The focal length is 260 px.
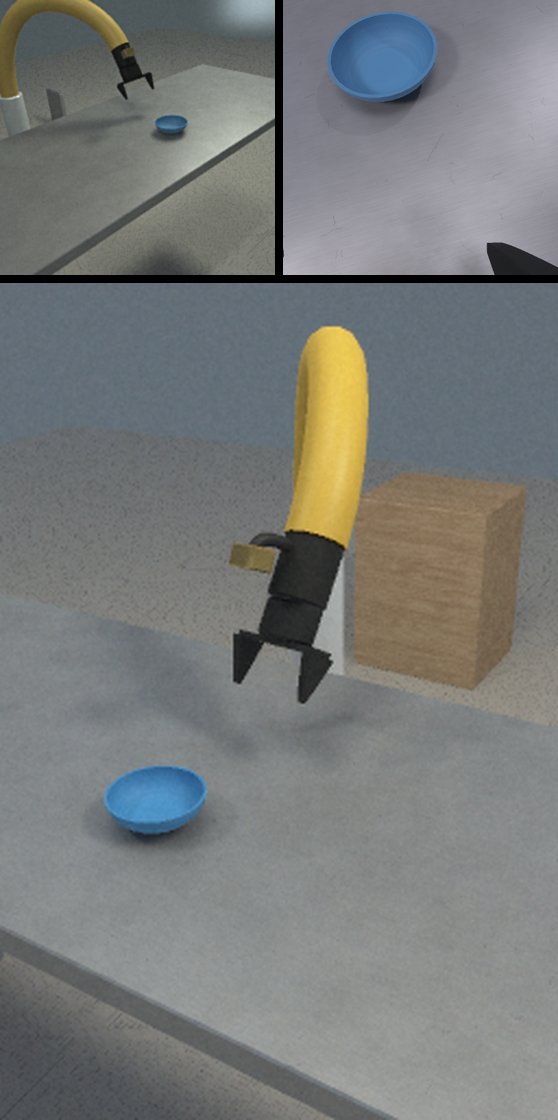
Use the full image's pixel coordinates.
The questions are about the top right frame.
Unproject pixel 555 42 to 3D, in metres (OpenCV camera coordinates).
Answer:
(0.125, -0.088, 0.245)

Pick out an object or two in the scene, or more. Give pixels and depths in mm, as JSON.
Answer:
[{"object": "bowl", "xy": [382, 56], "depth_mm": 250}]

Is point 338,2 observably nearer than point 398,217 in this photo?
No

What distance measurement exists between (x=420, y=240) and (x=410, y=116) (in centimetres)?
10.0

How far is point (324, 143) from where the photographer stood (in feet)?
0.72

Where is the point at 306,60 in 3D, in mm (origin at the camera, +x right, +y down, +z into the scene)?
(-120, -81, 262)

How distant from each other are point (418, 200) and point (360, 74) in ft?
0.43

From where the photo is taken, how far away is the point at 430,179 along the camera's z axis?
19.8 centimetres

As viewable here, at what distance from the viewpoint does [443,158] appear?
20.5cm

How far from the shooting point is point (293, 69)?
10.16 inches

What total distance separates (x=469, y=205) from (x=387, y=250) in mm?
67

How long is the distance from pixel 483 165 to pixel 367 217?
9.7cm

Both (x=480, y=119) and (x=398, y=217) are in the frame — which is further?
(x=480, y=119)

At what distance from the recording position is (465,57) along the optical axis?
0.25 m

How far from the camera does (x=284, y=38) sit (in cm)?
27.9

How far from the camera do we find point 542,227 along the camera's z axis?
17.9cm

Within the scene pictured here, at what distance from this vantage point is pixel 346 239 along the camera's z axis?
18.3 centimetres
